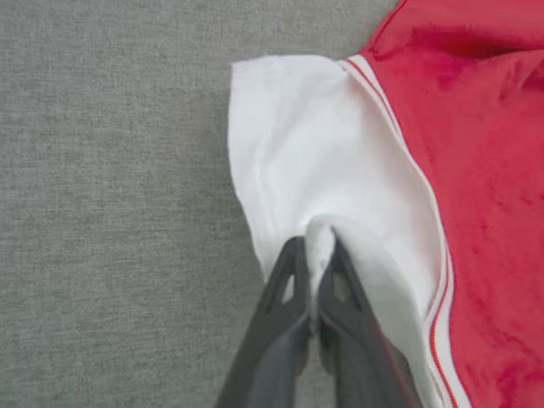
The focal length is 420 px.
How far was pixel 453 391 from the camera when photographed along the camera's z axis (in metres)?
0.16

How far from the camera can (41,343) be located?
5.39 inches

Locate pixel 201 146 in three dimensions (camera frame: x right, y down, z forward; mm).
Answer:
(-28, -23, 172)

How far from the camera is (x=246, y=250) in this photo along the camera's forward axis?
6.41 inches

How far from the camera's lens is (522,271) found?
0.19m

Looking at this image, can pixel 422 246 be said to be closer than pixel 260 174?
No

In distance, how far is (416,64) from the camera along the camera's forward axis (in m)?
0.21

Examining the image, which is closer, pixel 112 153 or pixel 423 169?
pixel 112 153

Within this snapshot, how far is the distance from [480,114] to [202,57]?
0.460 feet

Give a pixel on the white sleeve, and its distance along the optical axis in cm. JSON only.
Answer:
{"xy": [307, 141], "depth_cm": 16.1}

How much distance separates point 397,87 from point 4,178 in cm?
16.8

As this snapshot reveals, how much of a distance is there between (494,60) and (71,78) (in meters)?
0.21

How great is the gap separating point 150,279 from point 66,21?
0.366ft

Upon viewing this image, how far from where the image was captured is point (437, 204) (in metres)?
0.18

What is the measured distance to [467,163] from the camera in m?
0.20

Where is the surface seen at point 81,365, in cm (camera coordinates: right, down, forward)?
(-6.3, 5.3, 13.8)

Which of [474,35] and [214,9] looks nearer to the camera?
[214,9]

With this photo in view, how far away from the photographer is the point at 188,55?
18.4 cm
